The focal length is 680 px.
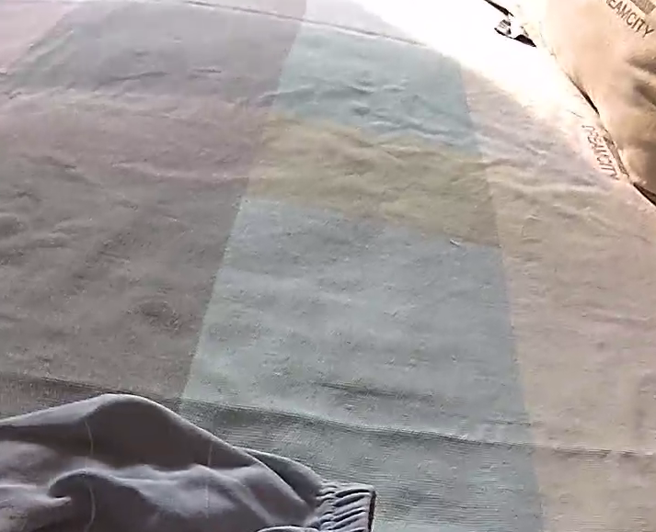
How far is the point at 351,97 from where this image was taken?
595mm

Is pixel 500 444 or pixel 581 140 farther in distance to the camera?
pixel 581 140

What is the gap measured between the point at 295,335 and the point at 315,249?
0.076 meters

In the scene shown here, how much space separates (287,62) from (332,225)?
0.258 metres

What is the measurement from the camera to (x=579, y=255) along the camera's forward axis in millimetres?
473

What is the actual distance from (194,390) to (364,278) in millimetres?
134

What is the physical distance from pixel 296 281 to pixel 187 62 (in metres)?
0.308

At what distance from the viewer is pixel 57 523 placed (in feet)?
0.786

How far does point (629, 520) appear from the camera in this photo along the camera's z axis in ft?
0.981

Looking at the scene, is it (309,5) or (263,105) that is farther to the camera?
(309,5)

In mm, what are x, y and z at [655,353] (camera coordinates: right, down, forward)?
(212, 48, 408)

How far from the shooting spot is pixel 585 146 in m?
0.635

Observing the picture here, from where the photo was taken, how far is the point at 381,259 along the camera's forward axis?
42.4cm

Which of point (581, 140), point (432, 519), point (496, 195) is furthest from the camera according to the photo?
point (581, 140)

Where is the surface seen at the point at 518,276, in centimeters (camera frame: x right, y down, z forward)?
(12.4, 0.4, 43.8)

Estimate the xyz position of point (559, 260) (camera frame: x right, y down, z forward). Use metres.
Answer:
(0.161, -0.009, 0.463)

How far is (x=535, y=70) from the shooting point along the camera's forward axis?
78.6 cm

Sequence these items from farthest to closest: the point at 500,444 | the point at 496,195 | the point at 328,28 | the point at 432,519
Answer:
the point at 328,28, the point at 496,195, the point at 500,444, the point at 432,519

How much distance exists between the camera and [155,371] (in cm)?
31.8

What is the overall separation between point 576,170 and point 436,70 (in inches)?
7.75

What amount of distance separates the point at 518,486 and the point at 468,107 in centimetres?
42.1

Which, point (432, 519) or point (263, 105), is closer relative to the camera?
point (432, 519)

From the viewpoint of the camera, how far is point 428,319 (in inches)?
15.30
